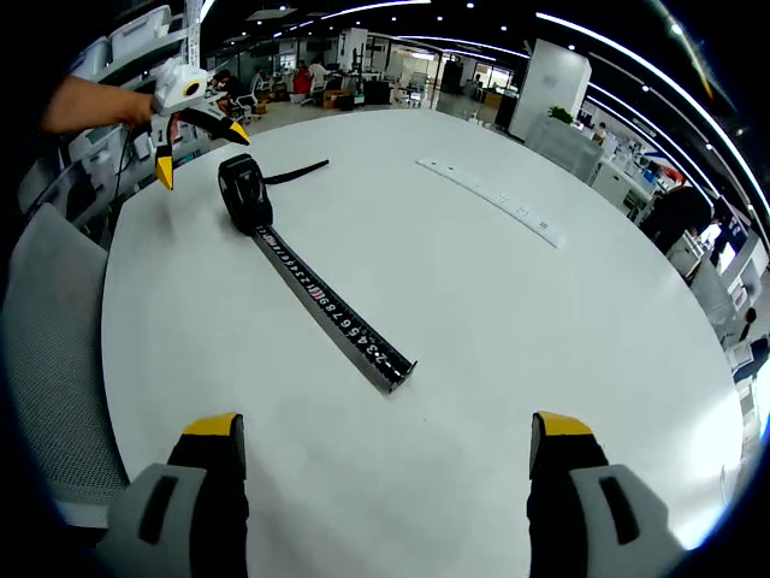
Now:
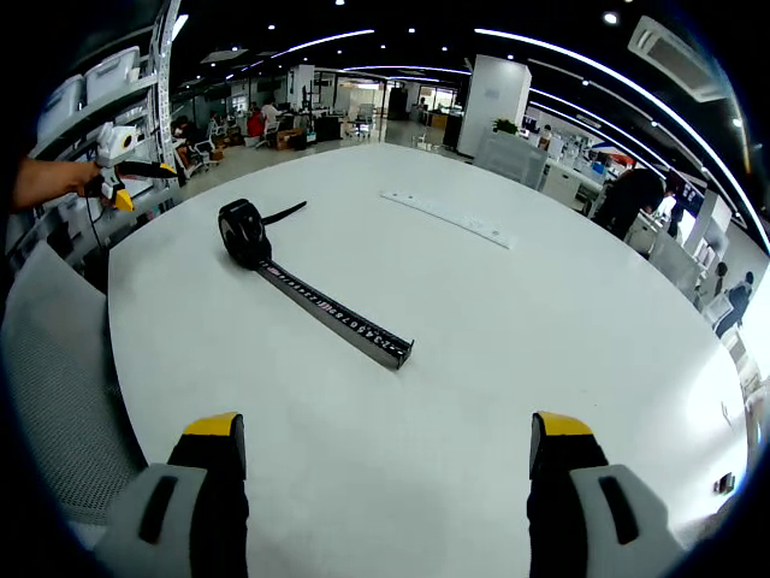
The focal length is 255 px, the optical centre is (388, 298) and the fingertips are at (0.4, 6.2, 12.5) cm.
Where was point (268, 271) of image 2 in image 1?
[264, 239]
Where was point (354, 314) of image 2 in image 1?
[349, 310]
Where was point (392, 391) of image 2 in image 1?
[390, 404]
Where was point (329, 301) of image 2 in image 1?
[323, 287]
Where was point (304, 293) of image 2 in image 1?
[297, 272]
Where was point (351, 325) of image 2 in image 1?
[343, 324]
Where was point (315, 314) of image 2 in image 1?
[304, 301]
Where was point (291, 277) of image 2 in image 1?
[287, 249]
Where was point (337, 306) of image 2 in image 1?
[331, 295]
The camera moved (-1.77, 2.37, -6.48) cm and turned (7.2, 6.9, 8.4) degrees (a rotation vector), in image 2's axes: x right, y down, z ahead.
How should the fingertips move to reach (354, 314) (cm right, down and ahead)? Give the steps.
Match in image 1: (349, 310)
Lens distortion: small
With the camera's turn undone = (349, 310) rotated by (-7.2, -6.9, -8.4) degrees = (321, 351)
Disparity in y = 351 - 314 = 37 px
Pixels from centre = 351 - 298 = 53 px
Depth = (focal length × move down - pixels from centre × move ahead) / disparity = (255 × 2.37 - 53 × (-6.48)) / 37 = (604.35 - (-343.44)) / 37 = 947.79 / 37 = 25.6 cm
Right of the camera = (x - centre x) × depth / focal length = (354 - 388) × 25.6 / 255 = -3.4 cm
Down from the camera = (y - centre y) × depth / focal length = (314 - 298) × 25.6 / 255 = 1.6 cm
Offset = (right, down, depth) - fingertips = (-3.4, 1.6, 25.6) - (0.4, 6.2, 12.5) = (-3.8, -4.6, 13.1) cm
Would the fingertips close on that exact spot? no
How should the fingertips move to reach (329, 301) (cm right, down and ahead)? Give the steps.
Match in image 1: (323, 287)
Lens distortion: small
With the camera's turn undone = (323, 287) rotated by (-7.2, -6.9, -8.4) degrees = (290, 332)
Disparity in x = 290 - 329 = -39 px
Pixels from centre = 290 - 388 = -98 px
Depth = (focal length × move right - pixels from centre × move ahead) / disparity = (255 × (-1.77) - (-98) × (-6.48)) / (-39) = (-451.35 - 635.04) / (-39) = -1086.39 / (-39) = 27.9 cm
Right of the camera = (x - centre x) × depth / focal length = (329 - 388) × 27.9 / 255 = -6.5 cm
Down from the camera = (y - centre y) × depth / focal length = (301 - 298) × 27.9 / 255 = 0.3 cm
Offset = (right, down, depth) - fingertips = (-6.5, 0.3, 27.9) - (0.4, 6.2, 12.5) = (-6.9, -5.9, 15.4) cm
Would the fingertips close on that exact spot? no
